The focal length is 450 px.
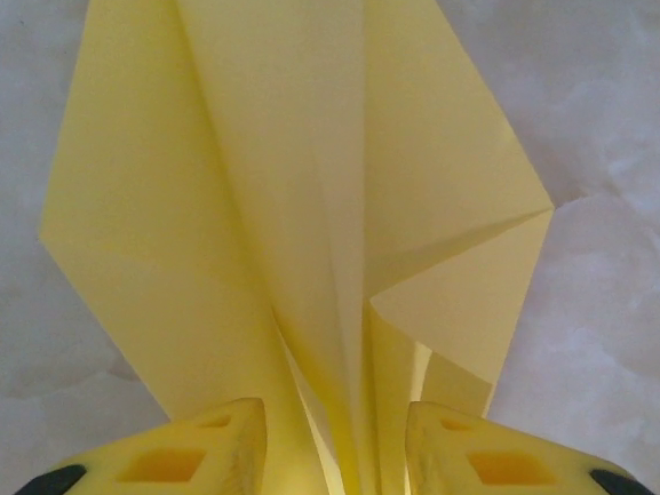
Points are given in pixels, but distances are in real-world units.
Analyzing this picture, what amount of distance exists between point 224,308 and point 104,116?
0.160ft

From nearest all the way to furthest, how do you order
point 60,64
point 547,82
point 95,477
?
1. point 95,477
2. point 60,64
3. point 547,82

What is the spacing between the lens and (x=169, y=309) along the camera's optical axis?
0.092 m

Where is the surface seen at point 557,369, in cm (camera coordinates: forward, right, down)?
(12.9, 6.7, 3.6)

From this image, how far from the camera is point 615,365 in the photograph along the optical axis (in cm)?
13.2

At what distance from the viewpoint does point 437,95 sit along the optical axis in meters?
0.117

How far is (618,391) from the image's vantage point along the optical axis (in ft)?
0.431

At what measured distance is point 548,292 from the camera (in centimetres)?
13.2

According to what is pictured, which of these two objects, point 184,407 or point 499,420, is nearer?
point 184,407

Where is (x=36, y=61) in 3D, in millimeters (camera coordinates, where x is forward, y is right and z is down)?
(117, -76, -48)

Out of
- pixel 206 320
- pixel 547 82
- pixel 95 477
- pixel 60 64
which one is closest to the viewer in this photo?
pixel 95 477

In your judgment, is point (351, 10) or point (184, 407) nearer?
point (184, 407)

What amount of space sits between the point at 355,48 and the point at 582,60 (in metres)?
0.078

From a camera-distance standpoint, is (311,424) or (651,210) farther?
(651,210)

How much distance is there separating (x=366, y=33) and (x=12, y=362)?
0.400 feet

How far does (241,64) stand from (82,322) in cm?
7.6

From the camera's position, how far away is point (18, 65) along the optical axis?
11.6 cm

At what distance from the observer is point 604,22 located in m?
0.145

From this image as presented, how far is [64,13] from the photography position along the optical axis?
0.120m

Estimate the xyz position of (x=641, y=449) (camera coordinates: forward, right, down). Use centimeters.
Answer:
(13.0, 9.3, 6.0)

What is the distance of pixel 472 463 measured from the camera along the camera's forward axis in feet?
0.223

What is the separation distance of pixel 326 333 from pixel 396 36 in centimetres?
8.0

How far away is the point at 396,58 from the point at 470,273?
0.059 m
